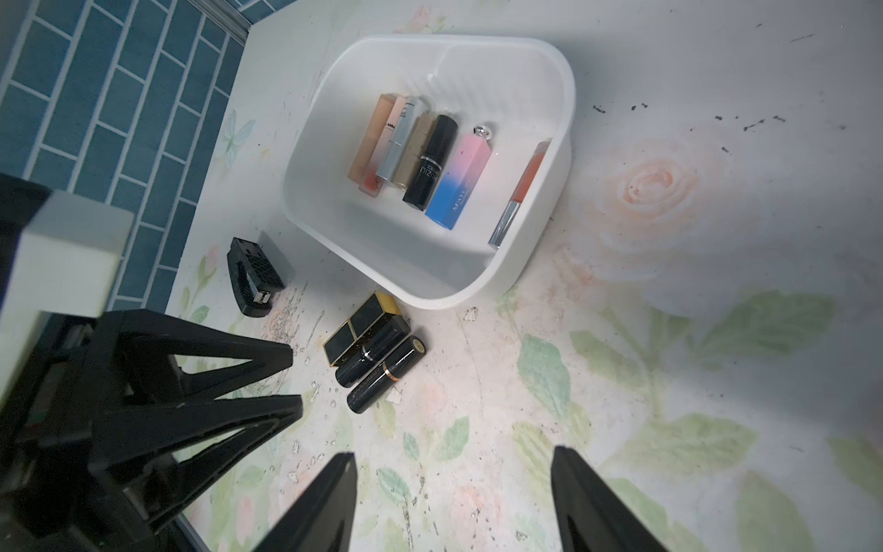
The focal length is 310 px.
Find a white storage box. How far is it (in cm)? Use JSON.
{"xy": [485, 79], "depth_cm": 23.3}
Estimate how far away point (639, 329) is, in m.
0.186
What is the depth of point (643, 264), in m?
0.191
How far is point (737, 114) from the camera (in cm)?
18.2
